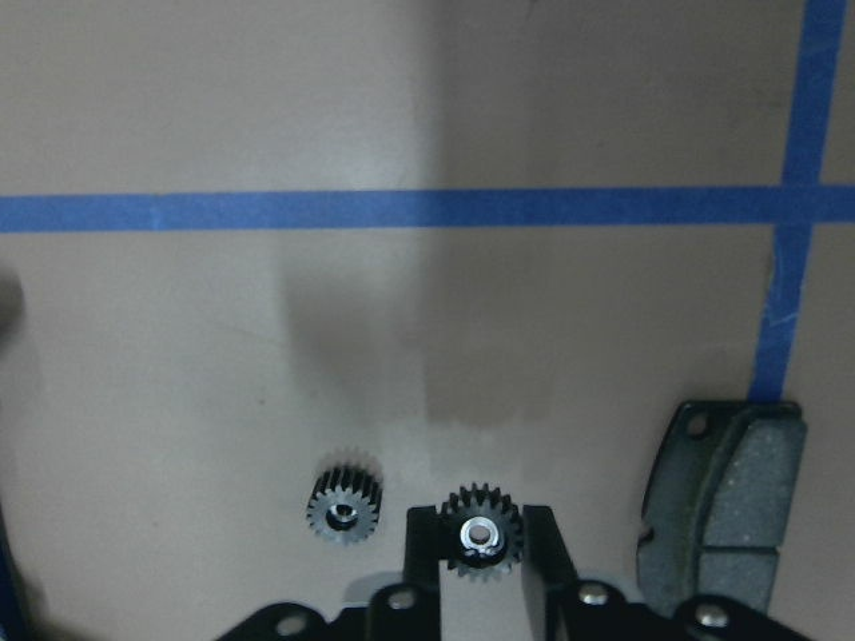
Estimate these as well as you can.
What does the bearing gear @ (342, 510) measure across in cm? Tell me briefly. Somewhere near 2 cm.
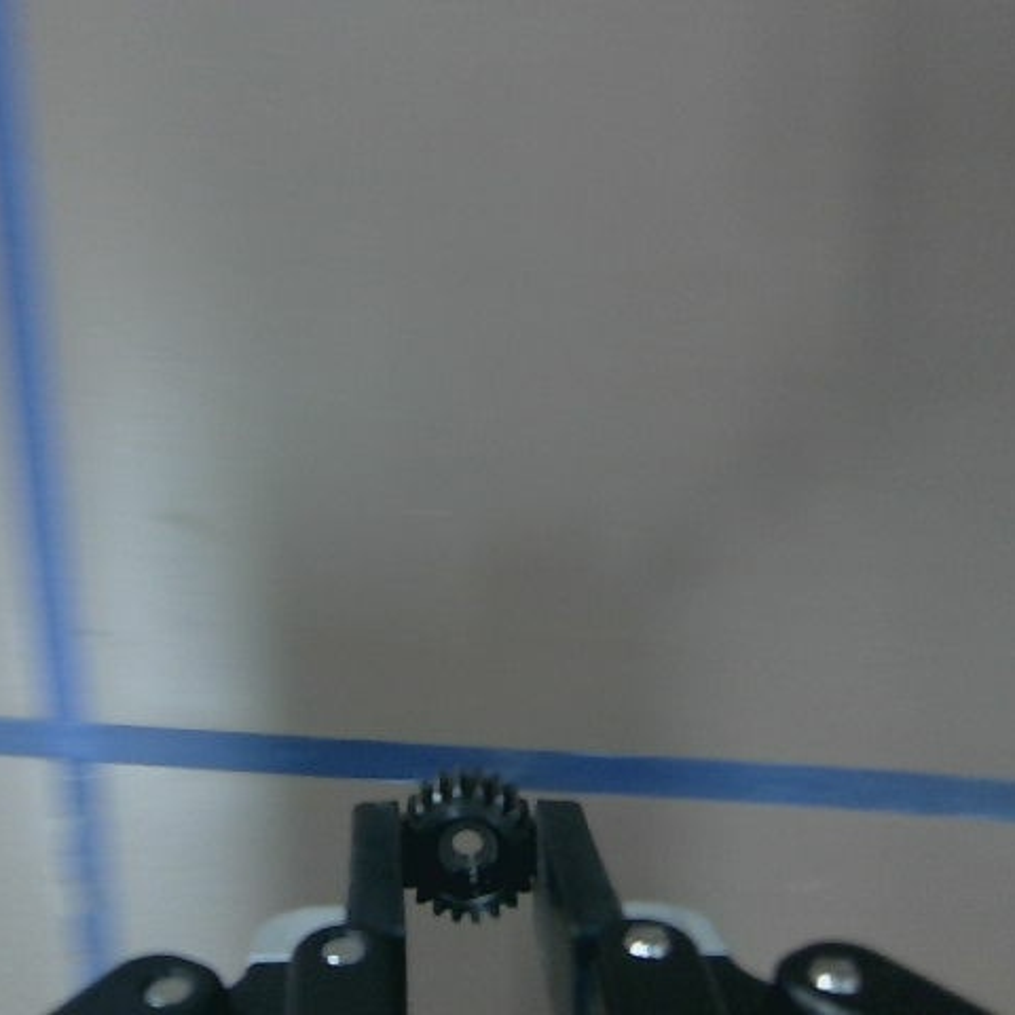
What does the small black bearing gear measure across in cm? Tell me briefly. Somewhere near 2 cm.
